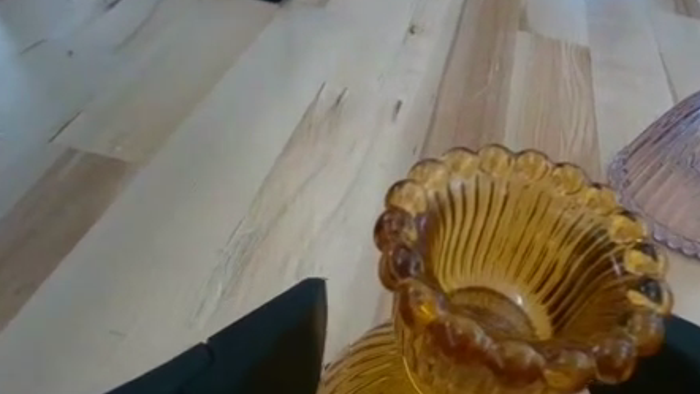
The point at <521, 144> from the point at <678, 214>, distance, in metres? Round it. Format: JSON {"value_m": 0.07}
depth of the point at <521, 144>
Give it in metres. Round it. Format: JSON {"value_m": 0.23}
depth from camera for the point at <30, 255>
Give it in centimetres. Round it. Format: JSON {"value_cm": 17}
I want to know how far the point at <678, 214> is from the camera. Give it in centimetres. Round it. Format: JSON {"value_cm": 19}
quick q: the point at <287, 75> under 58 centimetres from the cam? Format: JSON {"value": true}
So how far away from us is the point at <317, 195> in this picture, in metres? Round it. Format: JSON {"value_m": 0.20}
